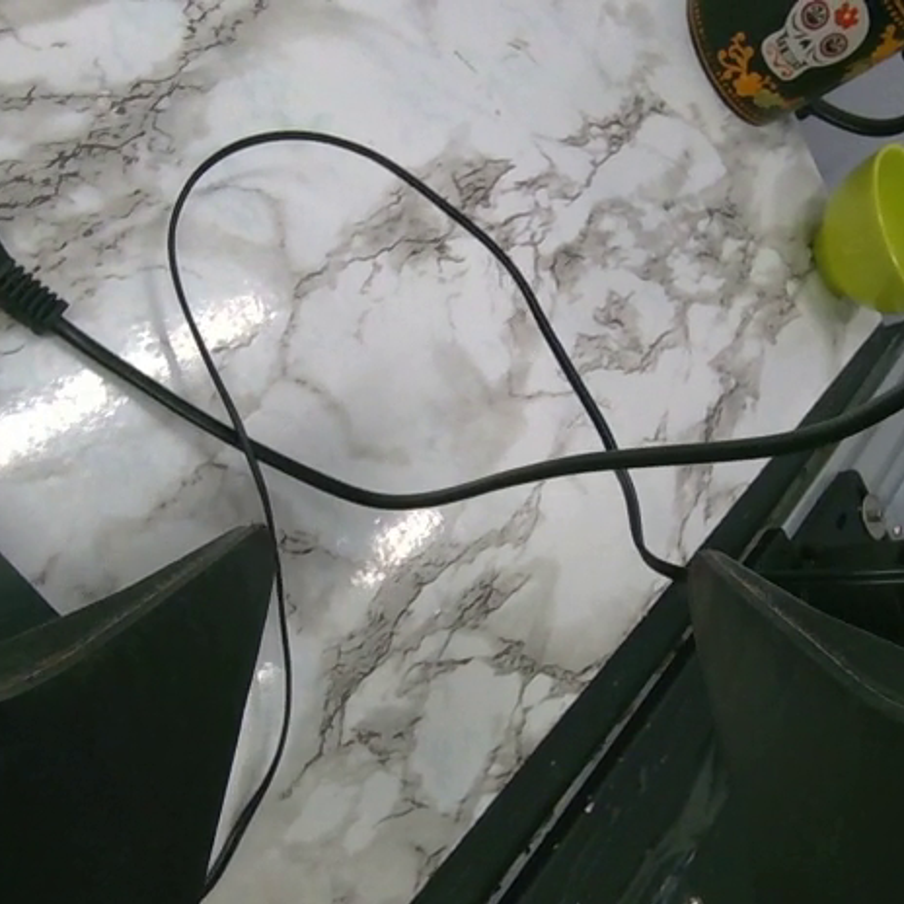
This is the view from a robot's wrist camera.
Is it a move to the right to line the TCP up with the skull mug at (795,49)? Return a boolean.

true

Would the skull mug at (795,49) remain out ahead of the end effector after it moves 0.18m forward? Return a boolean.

true

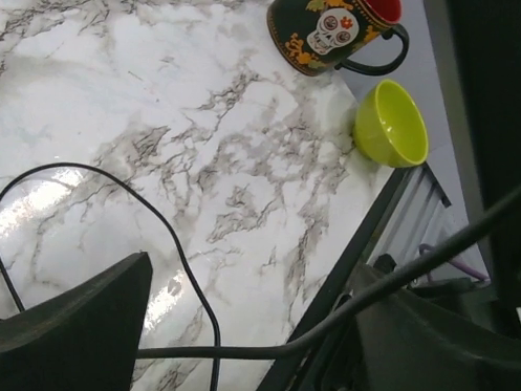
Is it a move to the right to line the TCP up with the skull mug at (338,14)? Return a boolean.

true

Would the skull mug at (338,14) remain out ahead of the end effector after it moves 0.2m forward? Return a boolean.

true

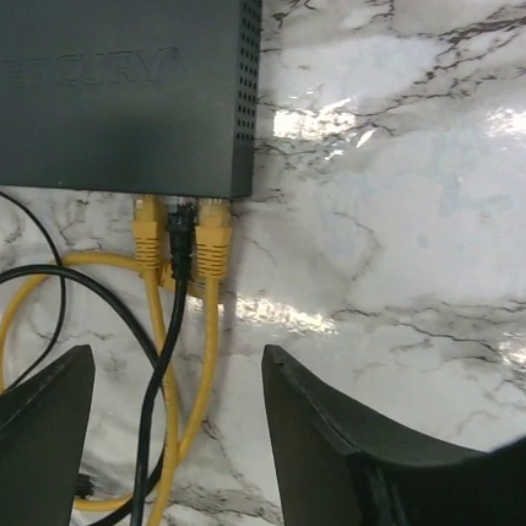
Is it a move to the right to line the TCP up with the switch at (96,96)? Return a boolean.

false

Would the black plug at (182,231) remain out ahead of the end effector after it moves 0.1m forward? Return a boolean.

false

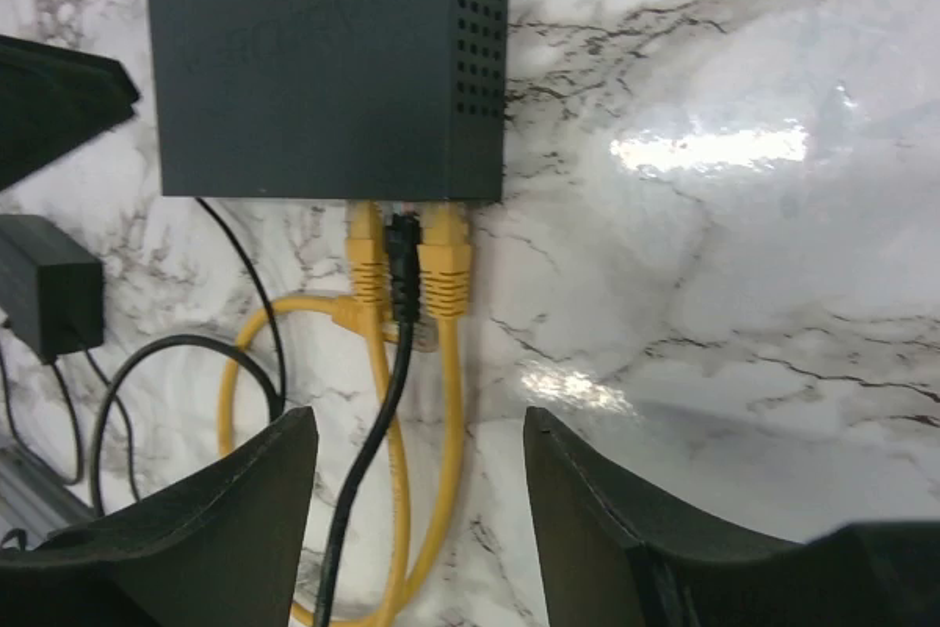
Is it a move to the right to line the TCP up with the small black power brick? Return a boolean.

false

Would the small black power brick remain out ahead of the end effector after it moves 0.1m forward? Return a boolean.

true

